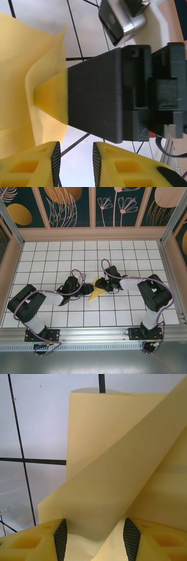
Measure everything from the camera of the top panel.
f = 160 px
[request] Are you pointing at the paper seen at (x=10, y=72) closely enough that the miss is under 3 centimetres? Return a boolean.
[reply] false
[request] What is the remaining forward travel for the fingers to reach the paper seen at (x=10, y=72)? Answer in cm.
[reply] 6.4 centimetres along the approach axis.
